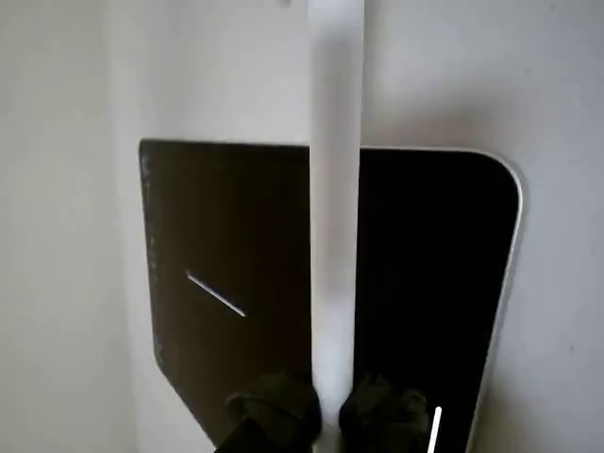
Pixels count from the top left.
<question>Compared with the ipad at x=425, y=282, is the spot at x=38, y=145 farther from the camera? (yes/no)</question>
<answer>Yes.</answer>
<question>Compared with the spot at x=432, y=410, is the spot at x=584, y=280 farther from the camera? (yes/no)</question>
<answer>No.</answer>
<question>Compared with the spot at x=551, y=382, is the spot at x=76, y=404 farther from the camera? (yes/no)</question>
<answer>Yes.</answer>
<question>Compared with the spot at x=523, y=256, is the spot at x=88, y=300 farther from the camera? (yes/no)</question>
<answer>Yes.</answer>
